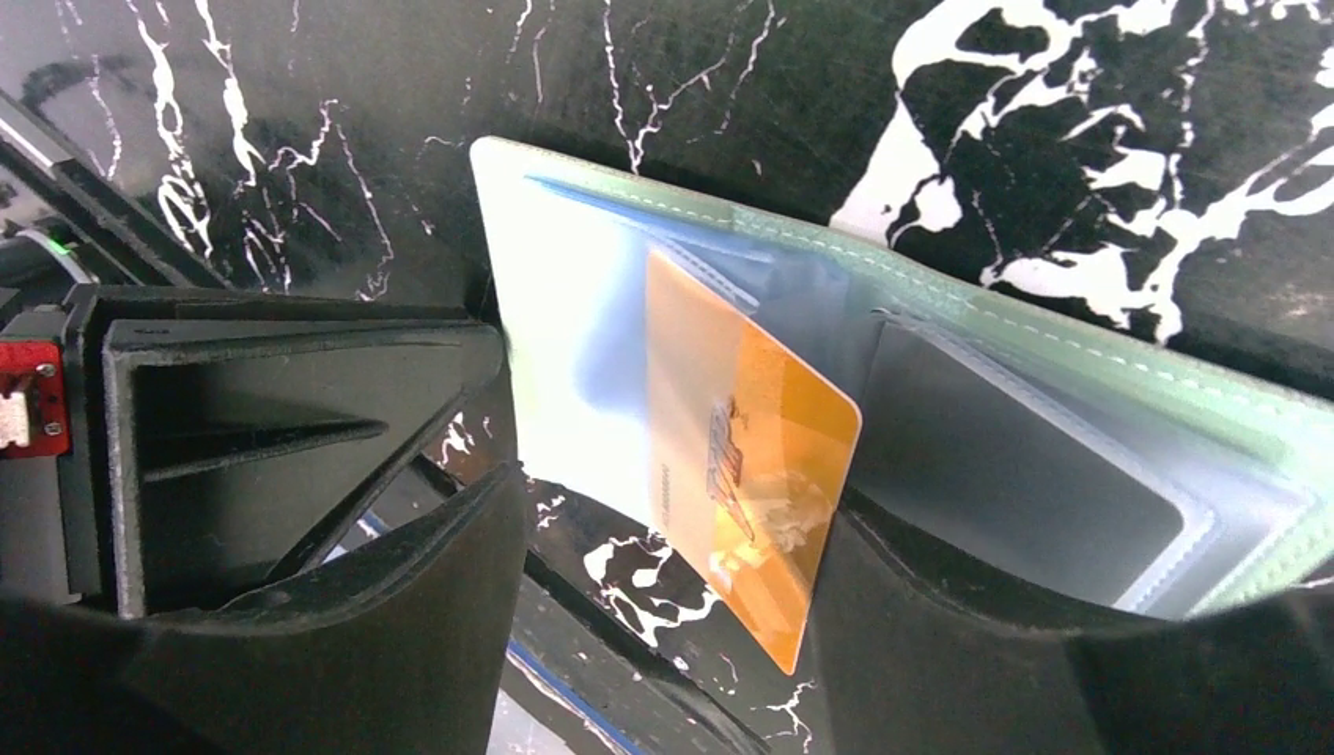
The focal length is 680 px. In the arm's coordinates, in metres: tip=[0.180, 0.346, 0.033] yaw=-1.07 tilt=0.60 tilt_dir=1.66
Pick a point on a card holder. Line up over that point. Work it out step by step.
Card holder: at (1105, 463)
Going straight down, the gripper lands at: (678, 450)
Offset right in the picture ≈ 0.078 m
Offset up in the picture ≈ 0.026 m
Picture right, in the arm's axes = (cos(yaw), sin(yaw)) = (cos(-1.07), sin(-1.07)) = (0.480, -0.877)
Picture up, in the arm's axes = (-sin(yaw), cos(yaw)) = (0.877, 0.480)
Move = offset right * picture right + offset up * picture up = 0.078 * (0.480, -0.877) + 0.026 * (0.877, 0.480) = (0.060, -0.056) m
New position = tip + move = (0.180, 0.346) + (0.060, -0.056) = (0.240, 0.290) m
Length of the move = sqrt(0.060^2 + (-0.056)^2) = 0.082 m
Lined up to begin with (within 0.02 m)? 0.082 >= 0.02, so no
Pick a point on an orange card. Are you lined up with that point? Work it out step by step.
Orange card: at (752, 423)
Going straight down, the gripper lands at: (678, 450)
Offset right in the picture ≈ 0.020 m
Offset up in the picture ≈ 0.021 m
Picture right, in the arm's axes = (cos(yaw), sin(yaw)) = (cos(-1.07), sin(-1.07)) = (0.480, -0.877)
Picture up, in the arm's axes = (-sin(yaw), cos(yaw)) = (0.877, 0.480)
Move = offset right * picture right + offset up * picture up = 0.020 * (0.480, -0.877) + 0.021 * (0.877, 0.480) = (0.028, -0.007) m
New position = tip + move = (0.180, 0.346) + (0.028, -0.007) = (0.208, 0.339) m
Length of the move = sqrt(0.028^2 + (-0.007)^2) = 0.029 m
Lined up (within 0.02 m)? 0.029 >= 0.02, so no
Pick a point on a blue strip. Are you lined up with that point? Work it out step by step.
Blue strip: at (571, 699)
Going straight down, the gripper lands at: (678, 450)
Offset right in the picture ≈ -0.065 m
Offset up in the picture ≈ -0.200 m
Picture right, in the arm's axes = (cos(yaw), sin(yaw)) = (cos(-1.07), sin(-1.07)) = (0.480, -0.877)
Picture up, in the arm's axes = (-sin(yaw), cos(yaw)) = (0.877, 0.480)
Move = offset right * picture right + offset up * picture up = -0.065 * (0.480, -0.877) + (-0.200) * (0.877, 0.480) = (-0.207, -0.039) m
New position = tip + move = (0.180, 0.346) + (-0.207, -0.039) = (-0.027, 0.307) m
Length of the move = sqrt((-0.207)^2 + (-0.039)^2) = 0.211 m
Lined up (within 0.02 m)? 0.211 >= 0.02, so no
